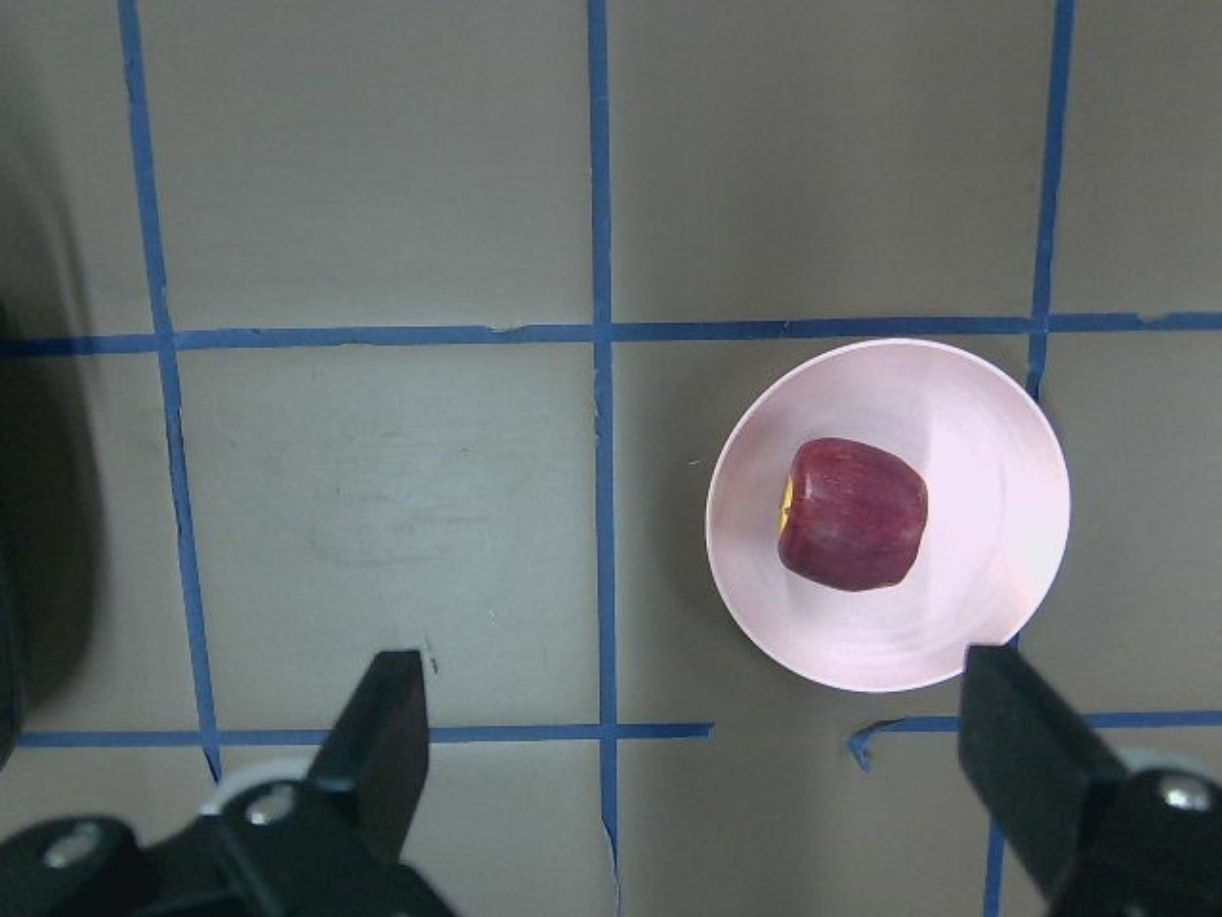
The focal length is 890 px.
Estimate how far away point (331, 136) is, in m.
0.470
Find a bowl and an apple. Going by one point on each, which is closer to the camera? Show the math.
Bowl: at (927, 402), depth ≈ 49.2 cm
Apple: at (854, 507), depth ≈ 43.2 cm
Depths: 43.2 < 49.2
Answer: apple
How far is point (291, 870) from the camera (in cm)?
9.0
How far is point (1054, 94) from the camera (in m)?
0.469
